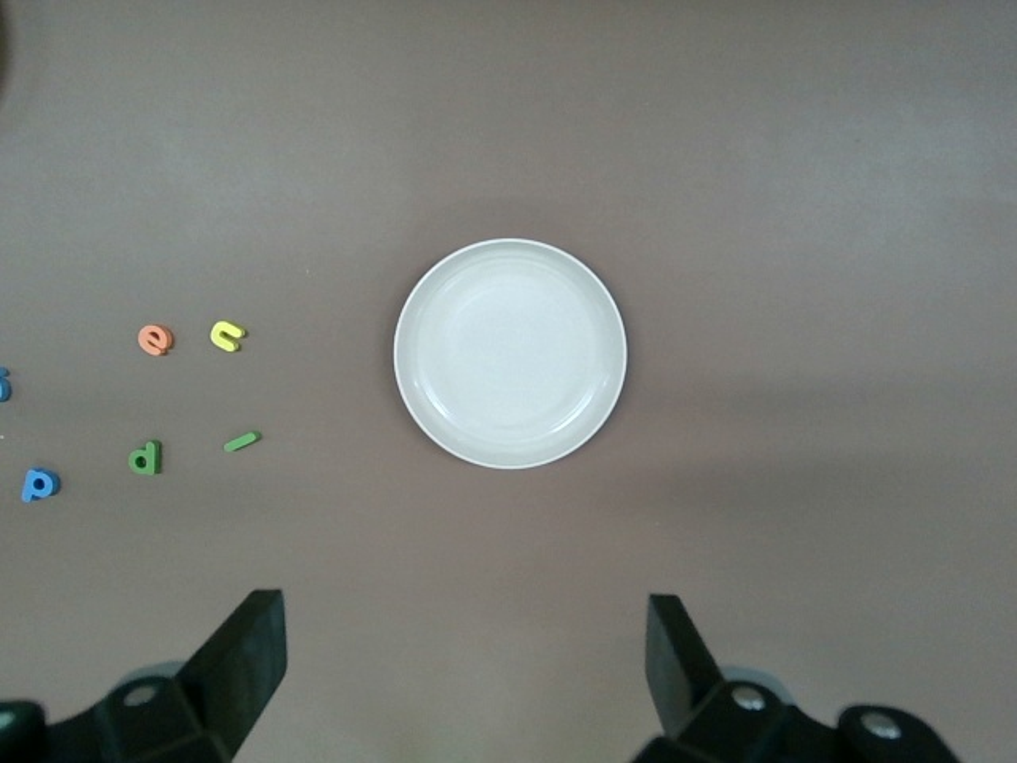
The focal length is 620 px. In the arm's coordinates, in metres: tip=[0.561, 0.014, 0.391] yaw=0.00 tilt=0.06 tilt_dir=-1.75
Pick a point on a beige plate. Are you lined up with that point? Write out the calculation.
Beige plate: pixel (509, 352)
Going straight down, the gripper lands at: (500, 375)
Gap right in the image ≈ 0.009 m
Gap up in the image ≈ 0.021 m
Image right, in the arm's axes = (cos(yaw), sin(yaw)) = (cos(0.00), sin(0.00)) = (1.000, 0.000)
Image up, in the arm's axes = (-sin(yaw), cos(yaw)) = (0.000, 1.000)
Move = gap right · image right + gap up · image up = 0.009 · (1.000, 0.000) + 0.021 · (0.000, 1.000) = (0.009, 0.021) m
Goal = tip + move = (0.561, 0.014) + (0.009, 0.021) = (0.570, 0.035) m
Distance to move = √(0.009² + 0.021²) = 0.023 m
Lined up (within 0.02 m)? 0.023 ≥ 0.02, so no
